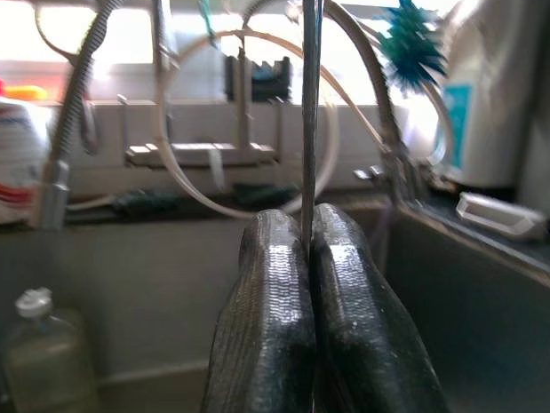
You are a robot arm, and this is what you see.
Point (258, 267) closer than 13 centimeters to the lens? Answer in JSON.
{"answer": true}

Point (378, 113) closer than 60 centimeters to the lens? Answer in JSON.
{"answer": true}

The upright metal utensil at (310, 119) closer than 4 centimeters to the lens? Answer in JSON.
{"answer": false}

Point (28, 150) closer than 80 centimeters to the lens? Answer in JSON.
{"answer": true}

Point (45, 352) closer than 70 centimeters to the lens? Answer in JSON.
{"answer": true}

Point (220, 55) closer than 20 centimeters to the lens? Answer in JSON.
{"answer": false}

